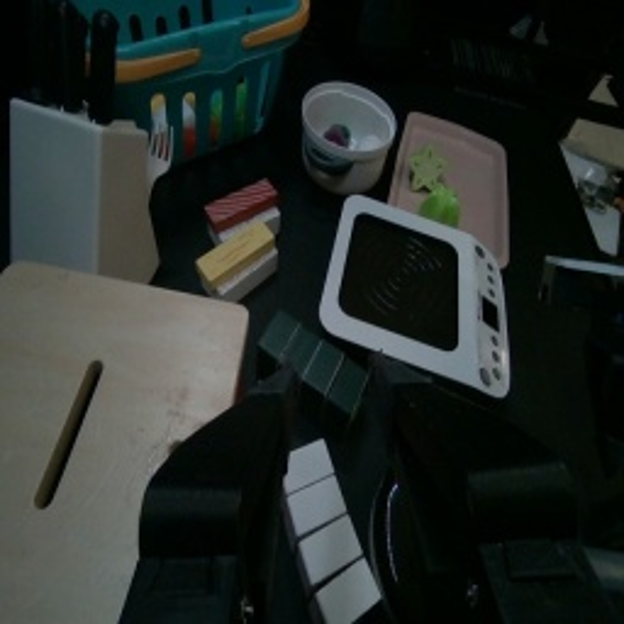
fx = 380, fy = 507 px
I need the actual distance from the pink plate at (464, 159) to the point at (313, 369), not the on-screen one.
39.6 centimeters
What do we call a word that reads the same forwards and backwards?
A word like that is called a palindrome.
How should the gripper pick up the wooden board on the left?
Grip it by the long slot or an edge and lift it slowly, keeping clear of the things around it.
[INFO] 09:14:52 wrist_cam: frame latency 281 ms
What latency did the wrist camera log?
281 ms
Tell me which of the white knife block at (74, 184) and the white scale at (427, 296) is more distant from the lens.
the white scale
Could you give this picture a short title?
Toy kitchen on a dark table
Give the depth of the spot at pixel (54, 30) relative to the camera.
27.7 centimeters
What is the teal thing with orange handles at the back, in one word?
Basket
